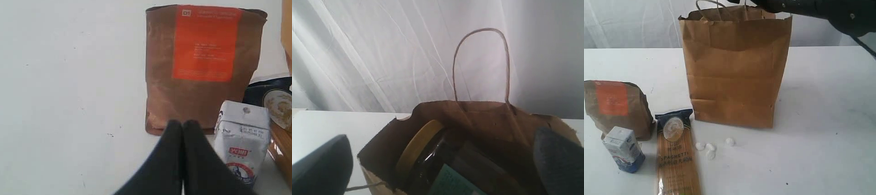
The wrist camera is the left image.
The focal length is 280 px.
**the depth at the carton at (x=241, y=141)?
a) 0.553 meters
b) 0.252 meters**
b

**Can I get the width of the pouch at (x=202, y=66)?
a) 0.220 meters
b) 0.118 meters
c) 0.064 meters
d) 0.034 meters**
b

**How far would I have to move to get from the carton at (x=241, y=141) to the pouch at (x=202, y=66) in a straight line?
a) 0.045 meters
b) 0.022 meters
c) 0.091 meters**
c

